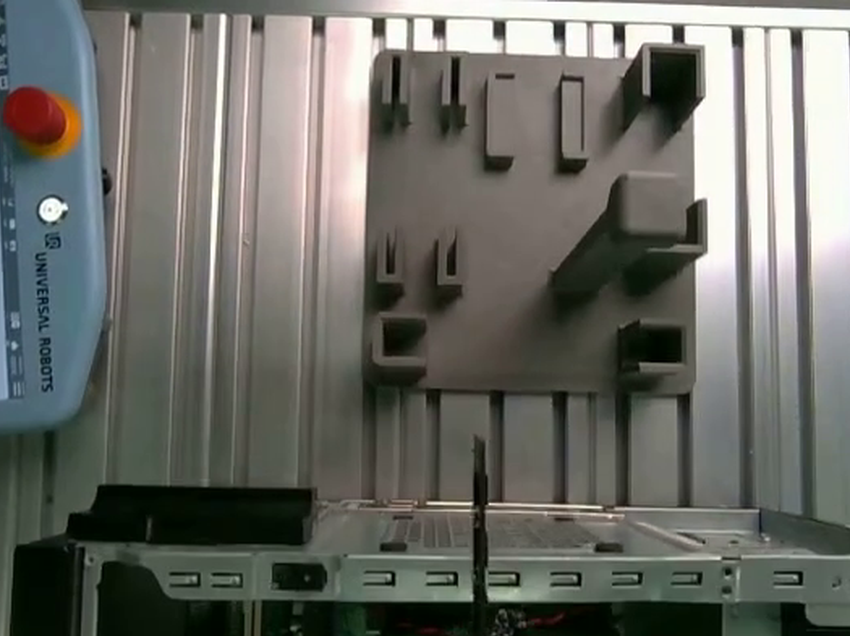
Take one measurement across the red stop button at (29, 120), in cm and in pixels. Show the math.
Physical size ≈ 2.8 cm
Edges: (15, 135), (52, 98)
Size in pixels = sqrt((52 - 15)^2 + (135 - 98)^2) = 52 px
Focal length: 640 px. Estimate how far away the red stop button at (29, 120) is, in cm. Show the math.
Depth = focal length * physical size / size in pixels = 640 * 2.8 / 52 = 34.5 cm
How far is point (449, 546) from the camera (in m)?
0.249
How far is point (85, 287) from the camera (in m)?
0.357
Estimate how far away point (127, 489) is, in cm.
26.2
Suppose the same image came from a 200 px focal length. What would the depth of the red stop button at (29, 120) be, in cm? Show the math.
Depth = focal length * physical size / size in pixels = 200 * 2.8 / 52 = 10.8 cm
